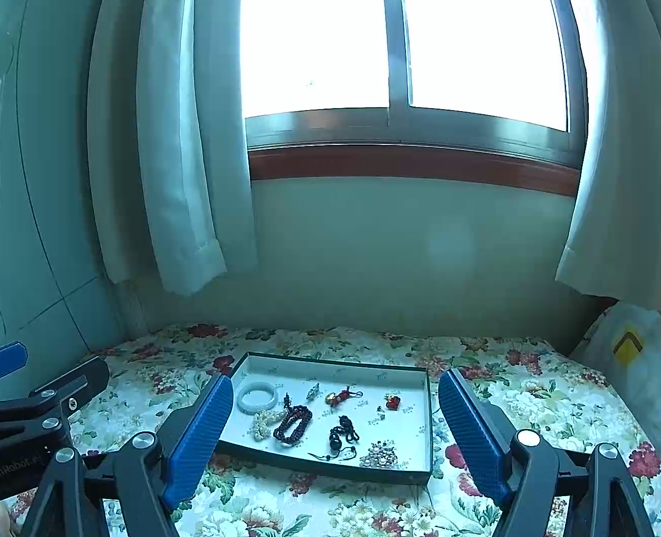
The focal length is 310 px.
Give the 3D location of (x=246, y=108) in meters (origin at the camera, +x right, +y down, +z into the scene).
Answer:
(-0.237, -0.458, 0.777)

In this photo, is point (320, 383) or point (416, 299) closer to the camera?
point (320, 383)

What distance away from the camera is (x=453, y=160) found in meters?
0.609

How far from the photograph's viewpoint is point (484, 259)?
2.204 feet

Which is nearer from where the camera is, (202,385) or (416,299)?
(202,385)

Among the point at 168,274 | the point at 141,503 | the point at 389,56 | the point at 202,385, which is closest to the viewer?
the point at 141,503

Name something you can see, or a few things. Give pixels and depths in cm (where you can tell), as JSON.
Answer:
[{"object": "red charm", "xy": [392, 402], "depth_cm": 45.0}, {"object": "patterned pillow", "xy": [656, 377]}, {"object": "window", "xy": [403, 38]}]

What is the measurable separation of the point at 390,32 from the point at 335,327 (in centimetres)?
75.5

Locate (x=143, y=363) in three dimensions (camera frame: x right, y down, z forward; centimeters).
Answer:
(-41.4, 20.0, 56.8)

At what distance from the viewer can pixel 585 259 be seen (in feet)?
1.517

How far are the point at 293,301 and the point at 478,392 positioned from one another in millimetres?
483

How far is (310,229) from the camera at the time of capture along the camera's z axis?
0.708 m

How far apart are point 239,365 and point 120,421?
10.01 inches

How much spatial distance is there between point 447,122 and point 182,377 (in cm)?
83.6

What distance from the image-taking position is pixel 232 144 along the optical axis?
0.572 m

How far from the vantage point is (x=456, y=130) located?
2.254 feet

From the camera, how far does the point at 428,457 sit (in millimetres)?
329

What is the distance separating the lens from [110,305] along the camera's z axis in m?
0.774
